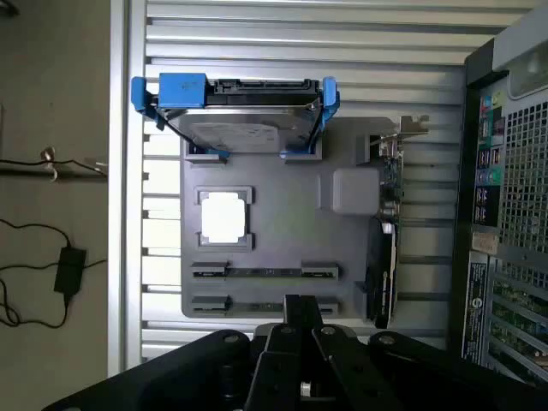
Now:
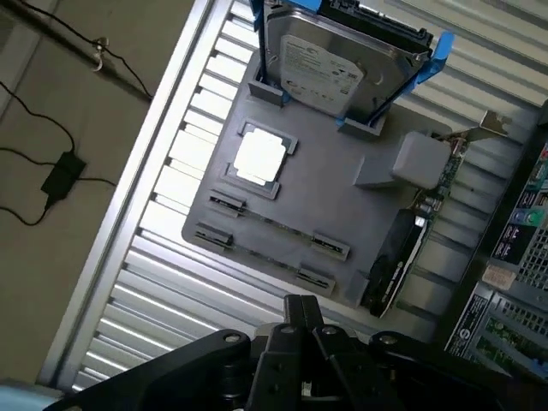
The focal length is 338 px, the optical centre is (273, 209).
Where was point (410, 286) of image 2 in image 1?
[411, 276]
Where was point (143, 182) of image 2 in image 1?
[130, 277]
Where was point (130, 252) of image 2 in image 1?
[143, 346]
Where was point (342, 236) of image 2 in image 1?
[329, 258]
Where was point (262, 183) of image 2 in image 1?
[235, 240]
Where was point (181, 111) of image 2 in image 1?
[138, 202]
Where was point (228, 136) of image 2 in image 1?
[188, 209]
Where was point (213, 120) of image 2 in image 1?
[170, 198]
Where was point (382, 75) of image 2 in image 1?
[292, 123]
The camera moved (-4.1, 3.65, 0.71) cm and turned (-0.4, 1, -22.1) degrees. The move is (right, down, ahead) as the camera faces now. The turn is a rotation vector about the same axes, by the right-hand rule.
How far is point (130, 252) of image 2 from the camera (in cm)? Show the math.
Match in image 1: (143, 346)
Lens distortion: small
Corrected for the turn = (143, 346) rotated by (0.4, -1, 22.1) degrees = (95, 284)
Parallax in x = 95 - 130 = -35 px
Pixels from centre = 95 - 273 = -178 px
Depth = (focal length × move right - pixels from centre × move ahead) / parallax = (338 × (-4.1) - (-178) × 0.71) / (-35) = (-1385.8 - (-126.38)) / (-35) = -1259.42 / (-35) = 36.0 cm
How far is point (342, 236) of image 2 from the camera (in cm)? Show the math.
Match in image 1: (329, 258)
Lens distortion: small
Corrected for the turn = (329, 258) rotated by (0.4, -1, 22.1) degrees = (301, 272)
Parallax in x = 301 - 342 = -41 px
Pixels from centre = 301 - 273 = 28 px
Depth = (focal length × move right - pixels from centre × move ahead) / parallax = (338 × (-4.1) - 28 × 0.71) / (-41) = (-1385.8 - 19.88) / (-41) = -1405.68 / (-41) = 34.3 cm
